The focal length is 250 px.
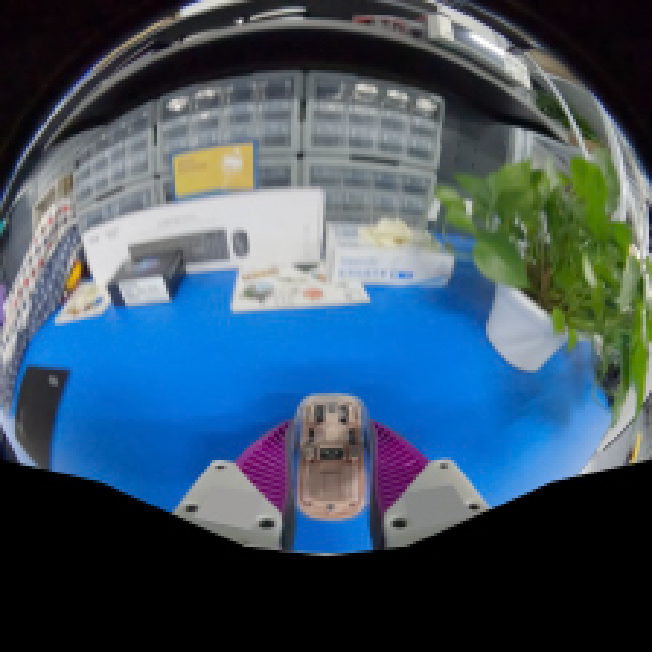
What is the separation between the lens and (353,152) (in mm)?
399

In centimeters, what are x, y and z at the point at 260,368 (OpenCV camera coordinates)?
(-7.6, 4.9, 28.3)

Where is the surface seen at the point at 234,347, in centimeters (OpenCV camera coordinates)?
(-11.6, 2.8, 30.5)

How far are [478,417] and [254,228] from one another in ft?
1.442

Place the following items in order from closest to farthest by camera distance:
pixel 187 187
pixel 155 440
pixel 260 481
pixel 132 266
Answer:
1. pixel 260 481
2. pixel 155 440
3. pixel 187 187
4. pixel 132 266

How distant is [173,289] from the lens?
0.380 m

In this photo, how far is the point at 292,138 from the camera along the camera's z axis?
364 mm

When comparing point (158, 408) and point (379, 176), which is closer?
point (158, 408)

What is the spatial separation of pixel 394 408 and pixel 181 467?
0.729ft

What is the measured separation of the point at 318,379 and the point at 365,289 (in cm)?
19.9

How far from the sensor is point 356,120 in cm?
35.3

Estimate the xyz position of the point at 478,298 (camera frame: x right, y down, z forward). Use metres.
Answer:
(0.293, -0.052, 0.426)

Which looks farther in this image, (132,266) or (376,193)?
(376,193)

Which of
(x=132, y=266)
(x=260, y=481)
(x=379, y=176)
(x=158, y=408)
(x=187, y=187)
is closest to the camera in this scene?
(x=260, y=481)

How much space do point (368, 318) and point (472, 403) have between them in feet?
0.608

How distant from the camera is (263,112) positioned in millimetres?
318

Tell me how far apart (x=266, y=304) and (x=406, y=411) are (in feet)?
0.806

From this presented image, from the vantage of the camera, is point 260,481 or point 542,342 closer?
point 260,481

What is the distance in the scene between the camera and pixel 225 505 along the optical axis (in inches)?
2.69

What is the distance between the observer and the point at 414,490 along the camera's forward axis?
78 mm

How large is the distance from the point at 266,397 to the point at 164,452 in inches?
5.03

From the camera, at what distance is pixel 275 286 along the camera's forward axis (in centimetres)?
40.9

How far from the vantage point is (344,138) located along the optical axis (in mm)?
377
